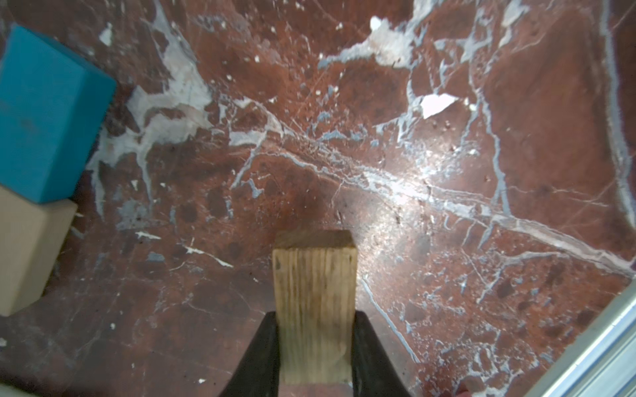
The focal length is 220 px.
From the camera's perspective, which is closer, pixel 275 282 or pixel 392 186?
pixel 275 282

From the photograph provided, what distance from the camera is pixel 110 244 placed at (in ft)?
0.382

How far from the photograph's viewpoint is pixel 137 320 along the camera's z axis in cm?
12.6

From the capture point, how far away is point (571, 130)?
0.108 meters

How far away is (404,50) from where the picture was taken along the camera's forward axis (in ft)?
0.328

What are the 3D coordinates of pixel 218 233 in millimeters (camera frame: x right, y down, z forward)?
(-51, 18, 116)

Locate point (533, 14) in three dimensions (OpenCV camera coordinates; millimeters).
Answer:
(96, -76, 98)

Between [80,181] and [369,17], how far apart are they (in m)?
0.155

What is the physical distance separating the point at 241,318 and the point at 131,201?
0.082m

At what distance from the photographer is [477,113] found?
0.347 ft

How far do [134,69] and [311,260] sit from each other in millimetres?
112

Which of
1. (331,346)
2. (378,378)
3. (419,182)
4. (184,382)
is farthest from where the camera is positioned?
(184,382)

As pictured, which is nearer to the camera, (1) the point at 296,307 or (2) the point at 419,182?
(1) the point at 296,307

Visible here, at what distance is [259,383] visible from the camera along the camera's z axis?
0.062 metres

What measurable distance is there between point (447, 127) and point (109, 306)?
0.199 m

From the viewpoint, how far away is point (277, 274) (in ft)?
0.251

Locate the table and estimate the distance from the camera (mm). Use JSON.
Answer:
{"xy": [447, 171], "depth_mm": 111}

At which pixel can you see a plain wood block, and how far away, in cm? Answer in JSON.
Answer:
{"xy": [314, 292], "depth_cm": 7.9}

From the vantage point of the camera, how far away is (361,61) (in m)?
0.101
